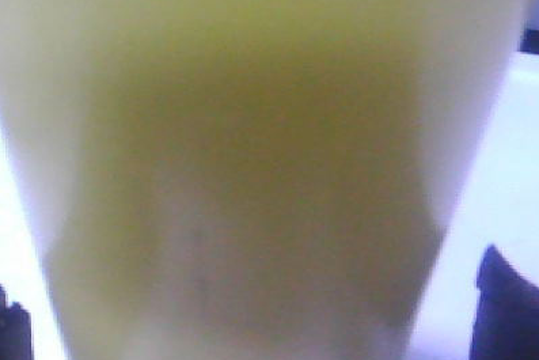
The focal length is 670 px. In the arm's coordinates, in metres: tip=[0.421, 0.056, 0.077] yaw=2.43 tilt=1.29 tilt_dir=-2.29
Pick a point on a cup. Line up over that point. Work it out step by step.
Cup: pixel (247, 37)
Going straight down, the gripper lands at: (250, 328)
Error right in the image ≈ -0.003 m
Error up in the image ≈ -0.009 m (measured parallel to the ground, though from here the point appears above the landing spot)
Image right, in the arm's axes = (cos(yaw), sin(yaw)) = (cos(2.43), sin(2.43)) = (-0.757, 0.653)
Image up, in the arm's axes = (-sin(yaw), cos(yaw)) = (-0.653, -0.757)
Move = error right × image right + error up × image up = -0.003 × (-0.757, 0.653) + (-0.009) × (-0.653, -0.757) = (0.008, 0.005) m
Target = tip + move = (0.421, 0.056) + (0.008, 0.005) = (0.429, 0.061) m
Distance to move = √(0.008² + 0.005²) = 0.009 m
Lined up already (within 0.02 m)? 0.009 < 0.02, so yes
